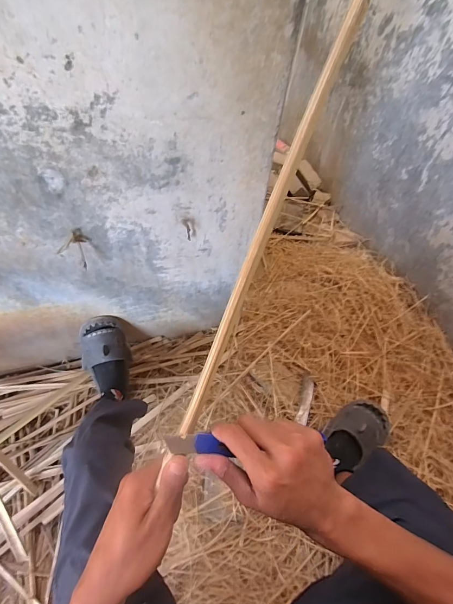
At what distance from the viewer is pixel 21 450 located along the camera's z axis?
0.82 m

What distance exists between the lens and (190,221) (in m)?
0.73

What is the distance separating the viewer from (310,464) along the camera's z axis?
0.28 meters

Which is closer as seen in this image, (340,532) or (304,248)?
(340,532)

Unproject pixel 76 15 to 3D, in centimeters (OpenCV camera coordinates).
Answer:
(-19.8, -37.1, 41.9)

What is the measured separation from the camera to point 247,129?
60.8 centimetres

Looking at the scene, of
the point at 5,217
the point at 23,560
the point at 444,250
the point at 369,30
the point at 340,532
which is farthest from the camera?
the point at 369,30

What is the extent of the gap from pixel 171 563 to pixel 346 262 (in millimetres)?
1176

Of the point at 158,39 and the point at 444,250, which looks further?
the point at 444,250

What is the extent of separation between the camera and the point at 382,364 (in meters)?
1.06

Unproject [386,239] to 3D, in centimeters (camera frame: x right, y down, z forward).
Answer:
(63.7, -24.3, 135.2)

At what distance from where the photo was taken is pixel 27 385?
3.045 feet

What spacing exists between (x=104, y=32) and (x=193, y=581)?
3.489ft

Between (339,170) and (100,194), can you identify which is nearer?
(100,194)

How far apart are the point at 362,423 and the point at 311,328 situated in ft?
1.31

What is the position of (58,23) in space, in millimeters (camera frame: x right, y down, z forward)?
(-222, -363, 418)

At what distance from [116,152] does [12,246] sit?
0.30 meters

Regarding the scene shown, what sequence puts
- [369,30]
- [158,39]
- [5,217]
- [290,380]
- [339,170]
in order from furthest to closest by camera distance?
[339,170]
[369,30]
[290,380]
[5,217]
[158,39]

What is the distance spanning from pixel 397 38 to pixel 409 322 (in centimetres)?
95.8

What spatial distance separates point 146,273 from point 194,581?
0.76 meters

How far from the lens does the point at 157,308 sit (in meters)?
0.94

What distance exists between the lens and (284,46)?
52.3cm

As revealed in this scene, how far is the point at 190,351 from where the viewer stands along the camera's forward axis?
41.48 inches
